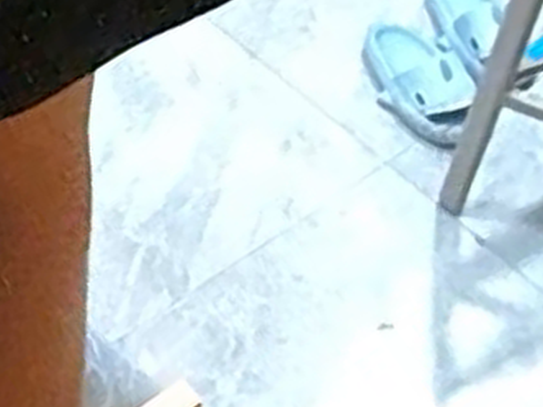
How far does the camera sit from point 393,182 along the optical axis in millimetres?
1544

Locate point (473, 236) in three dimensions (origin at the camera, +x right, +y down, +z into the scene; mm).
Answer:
(271, 44, 1486)

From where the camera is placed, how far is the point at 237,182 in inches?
61.98

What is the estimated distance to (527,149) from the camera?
1.549 m

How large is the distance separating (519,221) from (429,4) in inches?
17.29

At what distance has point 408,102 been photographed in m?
1.589

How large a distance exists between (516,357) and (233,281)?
372mm

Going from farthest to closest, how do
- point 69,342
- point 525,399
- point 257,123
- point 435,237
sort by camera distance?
point 257,123
point 435,237
point 525,399
point 69,342

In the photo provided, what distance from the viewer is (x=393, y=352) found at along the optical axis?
4.529 ft

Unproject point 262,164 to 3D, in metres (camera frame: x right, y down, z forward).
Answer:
(-0.013, -0.058, 1.597)

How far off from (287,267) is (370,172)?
200mm

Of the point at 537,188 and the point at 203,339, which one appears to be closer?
the point at 203,339

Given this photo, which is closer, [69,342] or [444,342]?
[69,342]

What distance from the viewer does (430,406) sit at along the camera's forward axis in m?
1.337

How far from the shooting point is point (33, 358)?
0.347 meters

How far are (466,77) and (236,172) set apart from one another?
0.355 meters

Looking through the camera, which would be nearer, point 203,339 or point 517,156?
point 203,339

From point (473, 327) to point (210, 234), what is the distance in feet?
1.243

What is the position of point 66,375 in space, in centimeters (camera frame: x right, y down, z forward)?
(-6.6, 5.6, 34.7)

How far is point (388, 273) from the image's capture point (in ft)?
4.751

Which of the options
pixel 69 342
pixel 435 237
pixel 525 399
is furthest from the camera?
pixel 435 237

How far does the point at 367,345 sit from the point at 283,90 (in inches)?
18.54

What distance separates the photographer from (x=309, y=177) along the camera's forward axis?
1.563m
